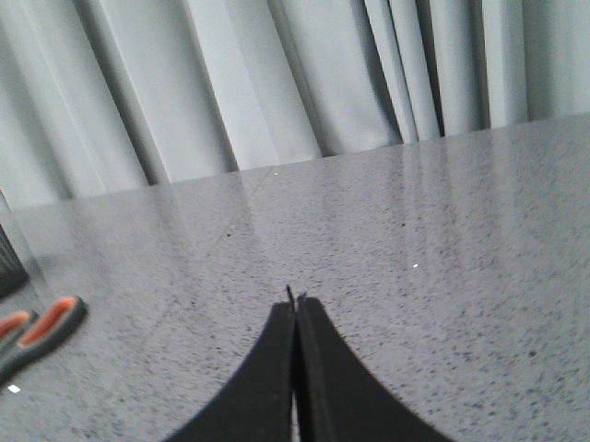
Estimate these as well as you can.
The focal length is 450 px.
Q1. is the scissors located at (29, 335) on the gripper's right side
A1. no

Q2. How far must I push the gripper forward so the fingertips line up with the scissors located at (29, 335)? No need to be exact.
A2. 7 in

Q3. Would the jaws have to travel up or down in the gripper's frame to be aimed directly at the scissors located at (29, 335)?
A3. down

